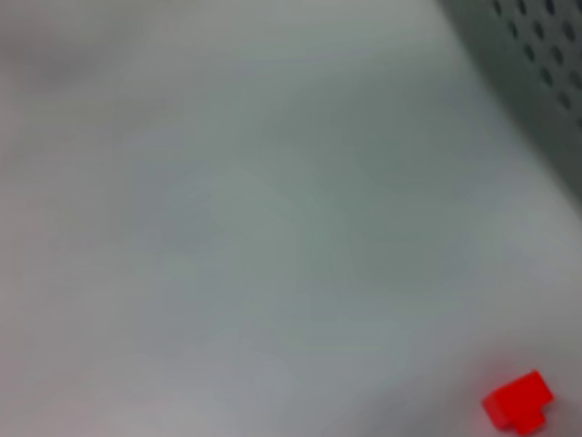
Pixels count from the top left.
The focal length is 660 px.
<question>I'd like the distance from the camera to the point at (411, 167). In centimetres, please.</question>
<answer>Around 24.3 cm</answer>
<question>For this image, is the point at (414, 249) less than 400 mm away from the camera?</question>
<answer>Yep</answer>
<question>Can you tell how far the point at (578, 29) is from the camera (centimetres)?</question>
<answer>Around 18.4 cm</answer>
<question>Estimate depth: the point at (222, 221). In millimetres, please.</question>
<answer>Around 237 mm</answer>
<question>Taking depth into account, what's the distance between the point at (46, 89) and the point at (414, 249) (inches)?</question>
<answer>Around 6.2 in</answer>
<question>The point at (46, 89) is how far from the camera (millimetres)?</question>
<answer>Around 265 mm</answer>
